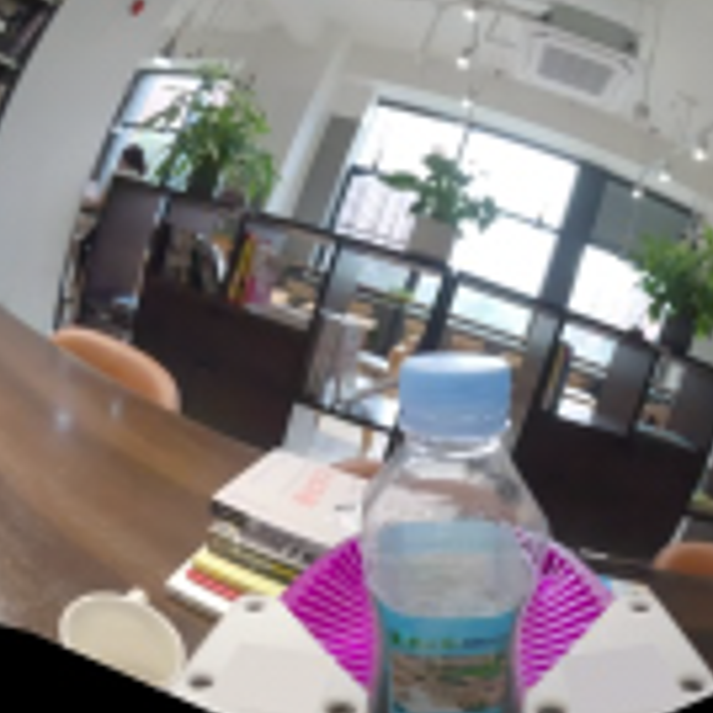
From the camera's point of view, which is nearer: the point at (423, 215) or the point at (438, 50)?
The point at (423, 215), it seems.
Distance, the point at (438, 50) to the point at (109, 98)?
Just about 4.28 metres.
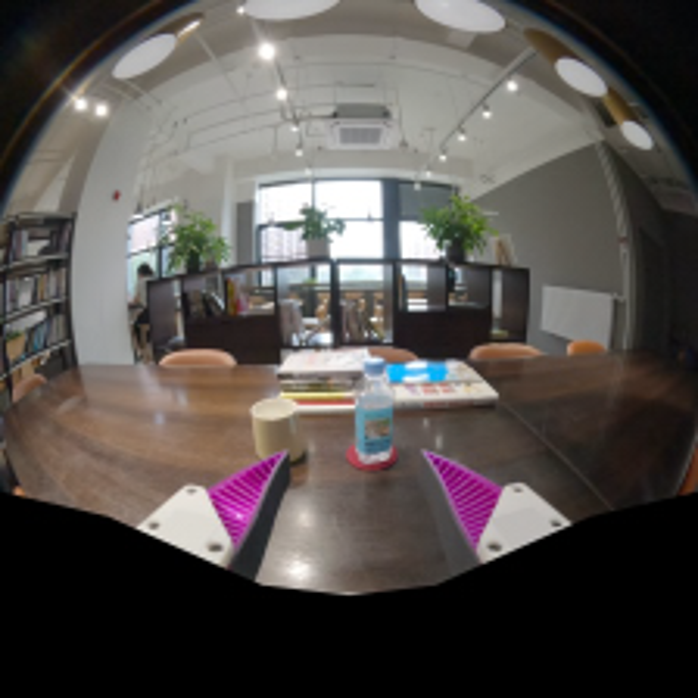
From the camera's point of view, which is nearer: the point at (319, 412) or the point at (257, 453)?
The point at (257, 453), it seems.
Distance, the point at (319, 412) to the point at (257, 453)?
Just about 0.19 metres.
